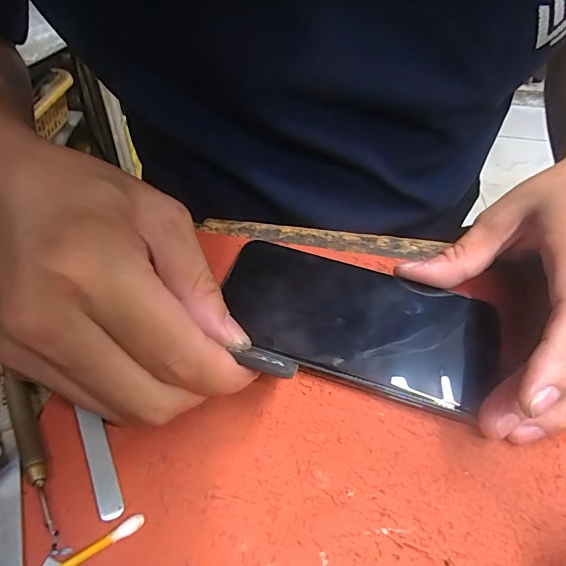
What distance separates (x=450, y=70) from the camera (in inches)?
9.64

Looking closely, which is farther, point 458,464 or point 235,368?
point 458,464

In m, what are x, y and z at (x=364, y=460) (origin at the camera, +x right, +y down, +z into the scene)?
(0.035, 0.076, 0.185)

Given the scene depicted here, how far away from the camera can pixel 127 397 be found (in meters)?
0.148

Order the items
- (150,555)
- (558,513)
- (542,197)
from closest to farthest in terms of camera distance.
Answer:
(150,555)
(558,513)
(542,197)

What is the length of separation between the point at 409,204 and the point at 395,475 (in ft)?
0.661

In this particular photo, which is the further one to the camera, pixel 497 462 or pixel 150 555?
pixel 497 462

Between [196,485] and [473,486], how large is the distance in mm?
116

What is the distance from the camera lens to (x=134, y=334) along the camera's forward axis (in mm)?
139

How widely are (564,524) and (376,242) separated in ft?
0.543

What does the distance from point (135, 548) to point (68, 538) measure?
0.026 meters

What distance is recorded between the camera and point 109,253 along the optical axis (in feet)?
0.451

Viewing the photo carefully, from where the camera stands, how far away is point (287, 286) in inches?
8.92

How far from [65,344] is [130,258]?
0.035 meters

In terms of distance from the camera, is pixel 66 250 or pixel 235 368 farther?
pixel 235 368

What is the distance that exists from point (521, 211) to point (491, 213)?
0.63 inches

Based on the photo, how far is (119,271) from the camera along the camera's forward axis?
5.39 inches

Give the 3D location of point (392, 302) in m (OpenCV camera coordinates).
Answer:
(0.057, 0.010, 0.227)

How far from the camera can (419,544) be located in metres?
0.166

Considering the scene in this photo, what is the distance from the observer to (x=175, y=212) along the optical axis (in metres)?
0.179

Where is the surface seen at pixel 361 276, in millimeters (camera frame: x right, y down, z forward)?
(42, -3, 234)

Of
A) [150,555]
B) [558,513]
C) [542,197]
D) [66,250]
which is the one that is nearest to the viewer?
[66,250]

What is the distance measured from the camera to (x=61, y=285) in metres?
0.131
